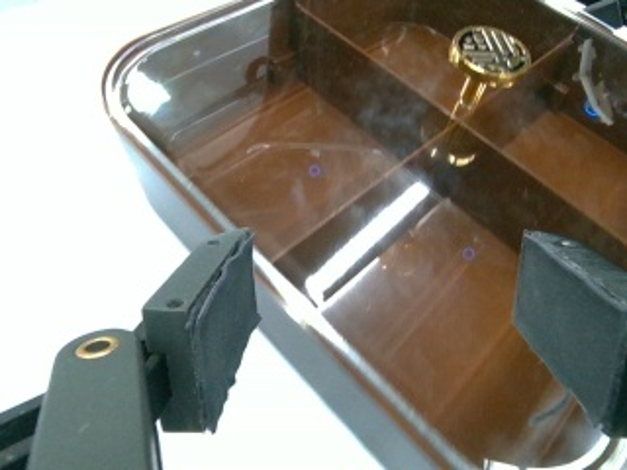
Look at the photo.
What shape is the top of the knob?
Round, like a disc
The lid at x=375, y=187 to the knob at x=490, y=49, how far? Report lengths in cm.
Somewhere around 8.0cm.
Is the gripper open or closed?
The gripper is open, with a wide gap between its fingers.
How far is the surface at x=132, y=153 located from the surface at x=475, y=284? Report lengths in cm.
Best guess: 16.9cm.
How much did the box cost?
Can't tell from the photo
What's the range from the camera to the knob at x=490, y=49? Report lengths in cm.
It's about 16.8cm away.
